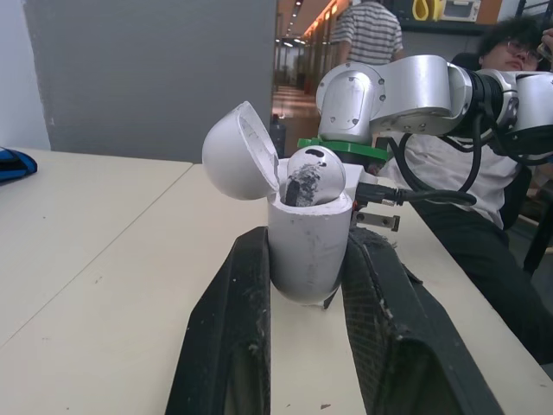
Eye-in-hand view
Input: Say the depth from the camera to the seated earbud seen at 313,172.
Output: It's about 7.8 cm away.
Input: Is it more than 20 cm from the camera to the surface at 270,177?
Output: Nope
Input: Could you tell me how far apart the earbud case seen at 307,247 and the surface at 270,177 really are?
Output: About 1.8 cm apart.
